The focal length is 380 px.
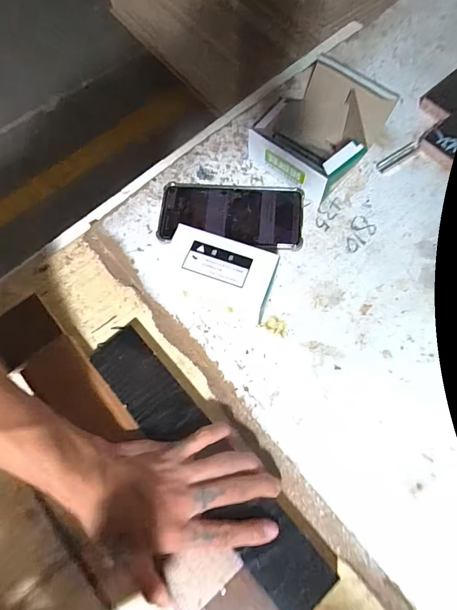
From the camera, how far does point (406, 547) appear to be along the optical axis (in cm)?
33.1

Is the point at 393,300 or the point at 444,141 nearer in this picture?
the point at 393,300

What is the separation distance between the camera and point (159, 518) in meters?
0.30

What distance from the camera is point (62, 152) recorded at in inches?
69.11

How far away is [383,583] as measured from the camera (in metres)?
0.33

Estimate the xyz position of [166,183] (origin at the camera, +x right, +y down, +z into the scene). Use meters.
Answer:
(-0.077, -0.150, 0.470)

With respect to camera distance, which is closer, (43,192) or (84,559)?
(84,559)

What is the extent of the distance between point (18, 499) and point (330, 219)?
0.43m

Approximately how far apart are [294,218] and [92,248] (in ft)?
0.78

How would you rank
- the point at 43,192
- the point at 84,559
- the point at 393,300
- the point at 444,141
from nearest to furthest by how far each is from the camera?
1. the point at 84,559
2. the point at 393,300
3. the point at 444,141
4. the point at 43,192

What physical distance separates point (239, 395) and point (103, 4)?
216.0cm

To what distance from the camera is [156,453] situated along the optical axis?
13.03 inches

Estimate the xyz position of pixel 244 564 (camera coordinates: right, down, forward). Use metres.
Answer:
(0.014, 0.220, 0.323)

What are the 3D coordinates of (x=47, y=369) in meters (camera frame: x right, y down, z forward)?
(-0.183, 0.065, 0.386)

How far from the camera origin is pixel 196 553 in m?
0.33

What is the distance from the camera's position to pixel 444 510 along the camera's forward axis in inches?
13.32

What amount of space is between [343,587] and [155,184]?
17.93 inches

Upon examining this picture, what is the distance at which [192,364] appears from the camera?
15.55 inches

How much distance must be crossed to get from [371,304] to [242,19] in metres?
1.06

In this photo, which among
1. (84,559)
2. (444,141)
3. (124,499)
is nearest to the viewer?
(124,499)

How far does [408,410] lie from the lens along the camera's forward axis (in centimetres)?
37.0

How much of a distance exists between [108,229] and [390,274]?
1.076 ft

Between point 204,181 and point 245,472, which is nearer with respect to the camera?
point 245,472
